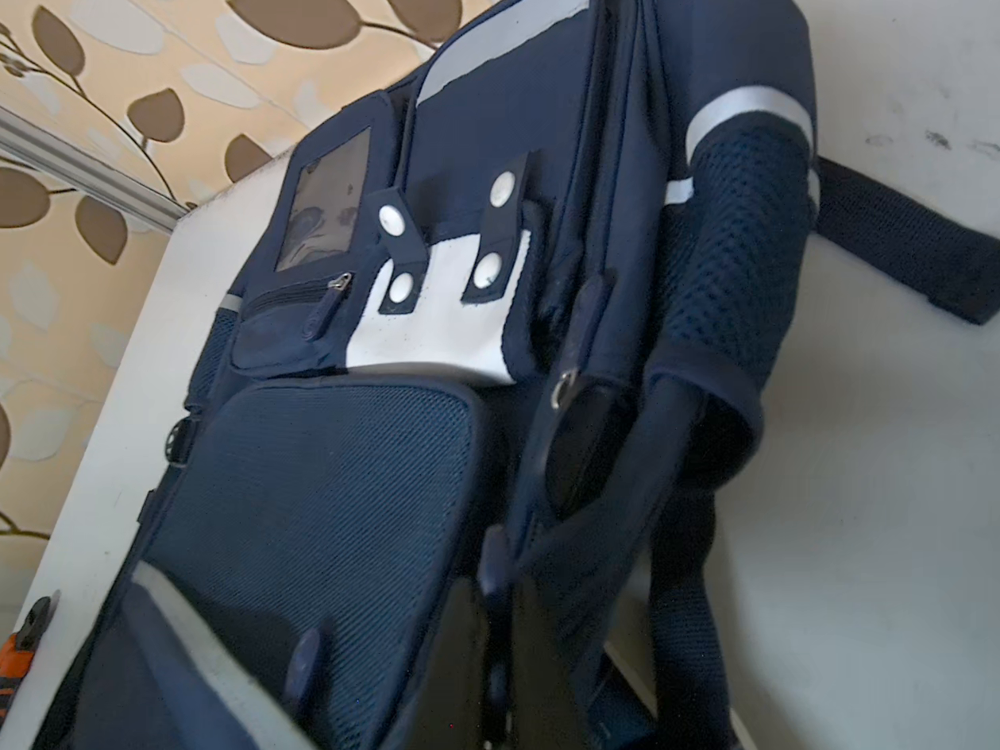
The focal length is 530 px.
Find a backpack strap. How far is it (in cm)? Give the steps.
Pixel: (969, 271)
Endpoints: (899, 281), (931, 210)
Apparent size = √((931 − 899)² + (281 − 210)²) = 78 px
Real size ≈ 2.5 cm
Depth = focal length × real size ÷ apparent size = 530 × 2.5 ÷ 78 = 17.0 cm
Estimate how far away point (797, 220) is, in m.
0.13
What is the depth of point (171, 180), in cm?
70.9
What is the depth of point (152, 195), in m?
0.74
